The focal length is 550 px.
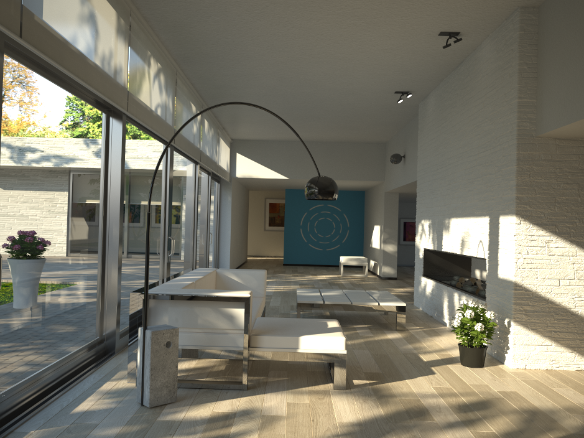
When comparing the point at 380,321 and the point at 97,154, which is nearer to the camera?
the point at 97,154

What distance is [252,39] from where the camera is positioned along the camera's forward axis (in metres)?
5.67

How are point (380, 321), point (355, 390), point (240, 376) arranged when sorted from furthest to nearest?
1. point (380, 321)
2. point (240, 376)
3. point (355, 390)

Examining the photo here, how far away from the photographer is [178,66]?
22.1 feet

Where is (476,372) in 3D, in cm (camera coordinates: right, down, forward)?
(149, 124, 447)

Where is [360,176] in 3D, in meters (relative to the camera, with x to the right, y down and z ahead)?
(1.53, -0.96, 12.39)

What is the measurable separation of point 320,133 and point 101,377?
26.5 feet

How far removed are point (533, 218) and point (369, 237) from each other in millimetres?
9931

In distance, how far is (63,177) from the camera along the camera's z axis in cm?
386

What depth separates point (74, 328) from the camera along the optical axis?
4.14m

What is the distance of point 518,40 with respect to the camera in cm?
469

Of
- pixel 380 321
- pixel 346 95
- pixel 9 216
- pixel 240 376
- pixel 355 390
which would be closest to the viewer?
pixel 9 216

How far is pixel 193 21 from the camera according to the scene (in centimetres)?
520

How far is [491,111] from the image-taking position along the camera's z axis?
5.27m

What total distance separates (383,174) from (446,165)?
5619mm

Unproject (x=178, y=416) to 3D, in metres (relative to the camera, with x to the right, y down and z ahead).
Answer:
(-0.67, 1.17, 3.25)

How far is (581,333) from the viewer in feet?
15.3

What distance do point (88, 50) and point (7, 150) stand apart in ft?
3.64

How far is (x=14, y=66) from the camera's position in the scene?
3.15 metres

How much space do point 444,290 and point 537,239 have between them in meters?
2.19

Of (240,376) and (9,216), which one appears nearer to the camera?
(9,216)

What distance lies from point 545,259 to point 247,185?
10845 millimetres
